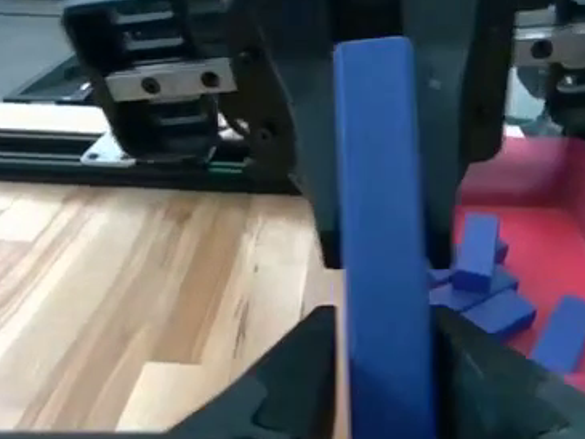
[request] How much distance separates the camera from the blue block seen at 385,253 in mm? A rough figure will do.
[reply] I'd estimate 87 millimeters.
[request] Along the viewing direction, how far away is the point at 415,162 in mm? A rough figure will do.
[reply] Maybe 90 millimeters.
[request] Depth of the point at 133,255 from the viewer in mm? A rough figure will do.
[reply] It's roughly 407 millimeters from the lens.
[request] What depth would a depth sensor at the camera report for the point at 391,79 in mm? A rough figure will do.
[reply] I'd say 93 millimeters.
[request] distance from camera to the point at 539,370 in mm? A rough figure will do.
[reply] Roughly 72 millimeters.
